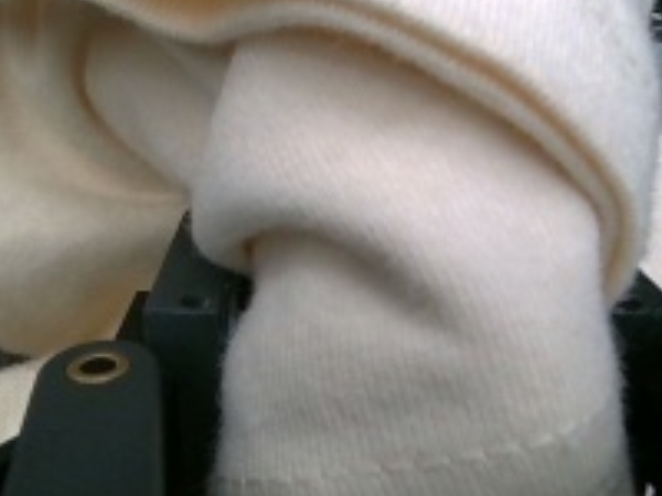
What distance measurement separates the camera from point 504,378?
69mm

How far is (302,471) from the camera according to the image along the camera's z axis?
73mm

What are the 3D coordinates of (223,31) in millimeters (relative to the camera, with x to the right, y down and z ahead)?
(-12, -23, 77)

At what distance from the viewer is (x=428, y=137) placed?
71mm

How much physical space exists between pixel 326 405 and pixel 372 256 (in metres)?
0.016

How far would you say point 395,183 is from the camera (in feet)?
0.229

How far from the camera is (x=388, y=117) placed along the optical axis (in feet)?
0.234

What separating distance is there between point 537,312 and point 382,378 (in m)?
0.016

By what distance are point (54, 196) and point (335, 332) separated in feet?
0.231

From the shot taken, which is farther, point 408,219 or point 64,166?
point 64,166

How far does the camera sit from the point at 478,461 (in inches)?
2.72

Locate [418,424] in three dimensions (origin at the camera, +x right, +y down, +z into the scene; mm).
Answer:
(8, 17, 70)

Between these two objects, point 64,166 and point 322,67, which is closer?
point 322,67

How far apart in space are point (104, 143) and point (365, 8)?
6.7 centimetres

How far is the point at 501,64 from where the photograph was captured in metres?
0.066

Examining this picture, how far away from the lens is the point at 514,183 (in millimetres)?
71

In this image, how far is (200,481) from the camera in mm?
81

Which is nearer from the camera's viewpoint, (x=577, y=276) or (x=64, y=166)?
(x=577, y=276)

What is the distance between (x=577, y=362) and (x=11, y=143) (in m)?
0.095

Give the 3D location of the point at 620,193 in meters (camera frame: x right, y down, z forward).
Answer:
(0.030, -0.006, 0.074)

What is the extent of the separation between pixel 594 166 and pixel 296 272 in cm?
3.2
